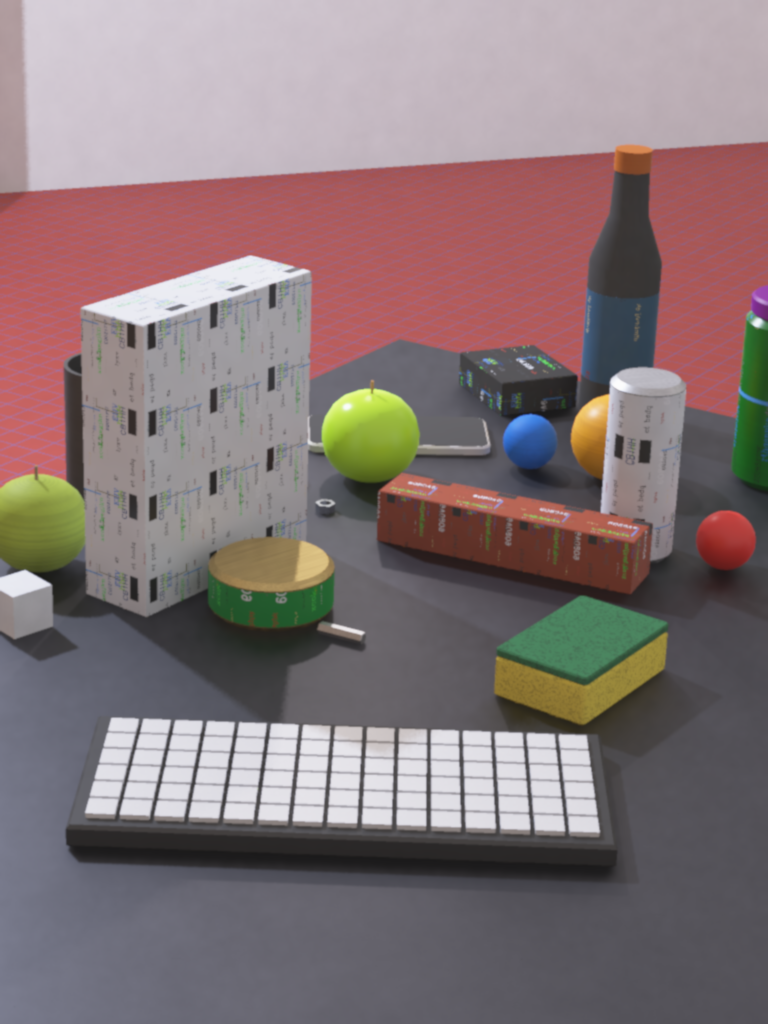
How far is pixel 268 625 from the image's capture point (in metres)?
1.473

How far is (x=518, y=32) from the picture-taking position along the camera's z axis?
5552 millimetres

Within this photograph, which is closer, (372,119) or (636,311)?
(636,311)

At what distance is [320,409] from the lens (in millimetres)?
1879

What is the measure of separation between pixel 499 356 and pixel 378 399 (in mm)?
254

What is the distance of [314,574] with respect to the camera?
148.2cm

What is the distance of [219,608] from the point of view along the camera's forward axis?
148.6cm

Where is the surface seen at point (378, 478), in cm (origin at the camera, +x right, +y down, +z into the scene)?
(-0.4, -2.6, 171.0)

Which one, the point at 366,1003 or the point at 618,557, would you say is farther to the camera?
the point at 618,557

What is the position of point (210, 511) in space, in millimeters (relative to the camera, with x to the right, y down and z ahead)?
(-118, 0, 1518)

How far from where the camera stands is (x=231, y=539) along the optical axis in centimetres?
154.5

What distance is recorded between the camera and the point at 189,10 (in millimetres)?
5211

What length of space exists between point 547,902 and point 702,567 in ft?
1.538

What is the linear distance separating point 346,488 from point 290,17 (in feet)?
12.407

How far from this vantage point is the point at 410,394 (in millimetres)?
1921

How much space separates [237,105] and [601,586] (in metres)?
3.952

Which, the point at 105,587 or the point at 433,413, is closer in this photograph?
the point at 105,587
